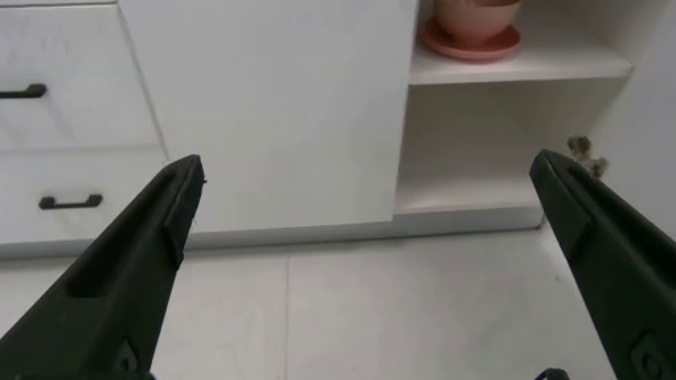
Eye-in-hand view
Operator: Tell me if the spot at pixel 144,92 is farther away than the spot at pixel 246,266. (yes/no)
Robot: no
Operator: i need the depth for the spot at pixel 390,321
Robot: 788 millimetres
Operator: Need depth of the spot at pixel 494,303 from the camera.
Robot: 814 millimetres
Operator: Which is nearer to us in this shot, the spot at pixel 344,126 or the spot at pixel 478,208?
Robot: the spot at pixel 344,126
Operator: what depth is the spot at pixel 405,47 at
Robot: 597 millimetres
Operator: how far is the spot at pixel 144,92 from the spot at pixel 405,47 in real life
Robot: 375 millimetres
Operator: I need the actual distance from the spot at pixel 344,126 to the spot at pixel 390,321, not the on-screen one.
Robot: 367 millimetres
